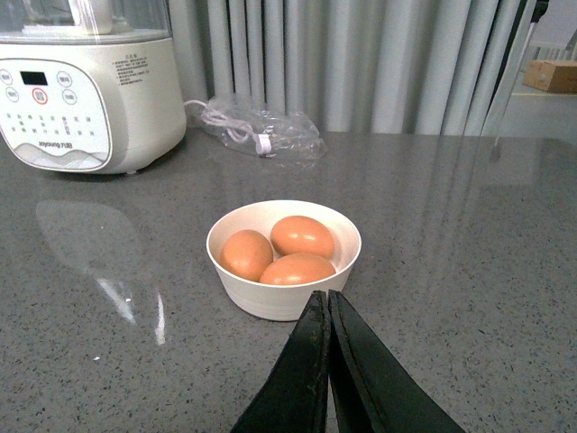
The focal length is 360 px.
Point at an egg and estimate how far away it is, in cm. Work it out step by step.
Location: (299, 268)
Edges: (262, 273), (332, 264)
Size in pixels = sqrt((332 - 262)**2 + (273 - 264)**2) = 71 px
Real size ~ 5.1 cm
Distance from the camera = focal length * real size / size in pixels = 360 * 5.1 / 71 = 25.9 cm
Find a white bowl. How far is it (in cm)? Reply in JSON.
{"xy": [267, 301], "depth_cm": 24.4}
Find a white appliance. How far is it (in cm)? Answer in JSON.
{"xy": [91, 98], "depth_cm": 40.4}
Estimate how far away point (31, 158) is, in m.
0.453
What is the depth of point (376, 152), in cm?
58.6
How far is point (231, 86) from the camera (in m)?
0.661
